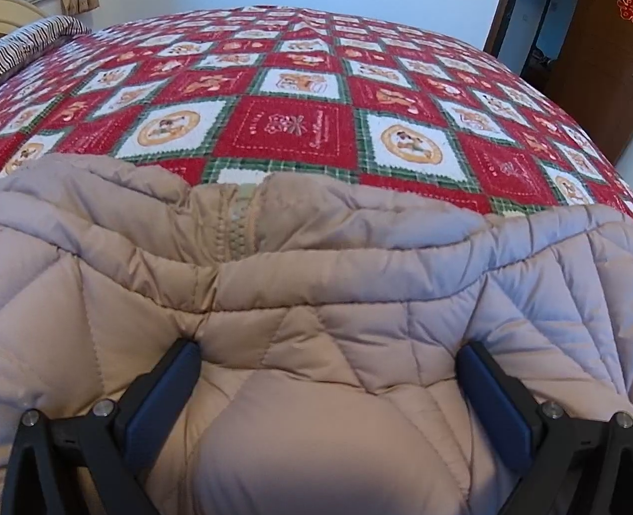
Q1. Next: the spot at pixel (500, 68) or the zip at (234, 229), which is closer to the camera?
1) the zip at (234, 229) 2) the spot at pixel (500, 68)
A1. 1)

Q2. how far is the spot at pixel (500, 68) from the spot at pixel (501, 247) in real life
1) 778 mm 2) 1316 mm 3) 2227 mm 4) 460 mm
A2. 1)

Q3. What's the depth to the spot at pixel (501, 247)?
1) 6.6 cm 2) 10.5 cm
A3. 2)

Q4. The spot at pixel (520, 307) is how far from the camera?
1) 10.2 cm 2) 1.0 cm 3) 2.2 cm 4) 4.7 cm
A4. 1)

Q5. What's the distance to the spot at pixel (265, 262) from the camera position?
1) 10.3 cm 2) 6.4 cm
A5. 1)

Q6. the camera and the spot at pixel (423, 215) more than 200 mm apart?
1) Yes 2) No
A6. 2)

